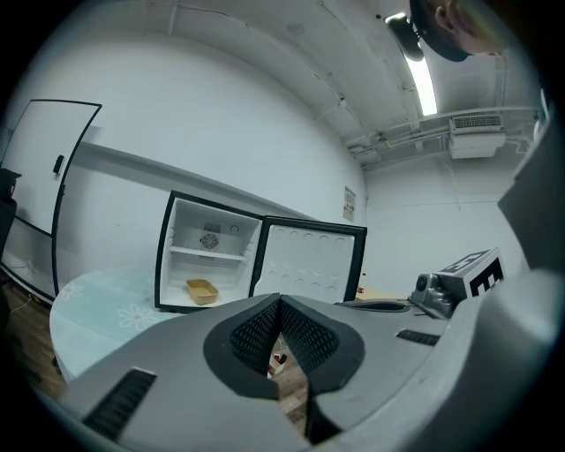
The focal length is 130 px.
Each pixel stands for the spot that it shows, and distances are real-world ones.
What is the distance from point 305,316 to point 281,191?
128.9 cm

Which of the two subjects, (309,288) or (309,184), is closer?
(309,288)

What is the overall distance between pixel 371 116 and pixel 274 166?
5.908 ft

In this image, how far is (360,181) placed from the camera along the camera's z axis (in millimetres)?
2455

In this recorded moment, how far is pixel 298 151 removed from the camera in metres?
1.435

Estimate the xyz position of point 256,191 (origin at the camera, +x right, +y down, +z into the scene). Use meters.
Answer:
(-0.235, -0.316, 1.142)

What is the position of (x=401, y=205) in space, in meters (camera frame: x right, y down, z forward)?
(2.161, -0.395, 1.955)

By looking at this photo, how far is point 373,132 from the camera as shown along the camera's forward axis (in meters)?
1.712

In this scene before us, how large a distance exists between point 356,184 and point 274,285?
8.250 ft

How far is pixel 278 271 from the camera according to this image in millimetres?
529

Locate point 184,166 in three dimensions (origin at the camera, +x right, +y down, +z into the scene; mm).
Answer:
(-721, -441, 791)

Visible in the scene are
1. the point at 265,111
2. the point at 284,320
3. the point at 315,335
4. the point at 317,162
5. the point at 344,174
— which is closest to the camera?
the point at 315,335

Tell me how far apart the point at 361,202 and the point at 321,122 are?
165.3 centimetres

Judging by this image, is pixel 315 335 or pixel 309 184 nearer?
pixel 315 335

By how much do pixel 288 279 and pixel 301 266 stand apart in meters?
0.077

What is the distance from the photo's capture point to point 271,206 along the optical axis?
1312 mm

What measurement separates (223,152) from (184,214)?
665 millimetres

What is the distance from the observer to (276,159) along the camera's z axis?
4.134ft

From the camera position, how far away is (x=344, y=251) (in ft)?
1.482

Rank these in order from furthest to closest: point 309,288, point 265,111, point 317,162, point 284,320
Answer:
point 317,162 > point 265,111 > point 309,288 > point 284,320

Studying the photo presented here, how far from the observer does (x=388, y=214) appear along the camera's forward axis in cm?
212.5

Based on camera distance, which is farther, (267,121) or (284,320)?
(267,121)

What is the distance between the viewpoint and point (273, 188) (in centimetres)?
124.2
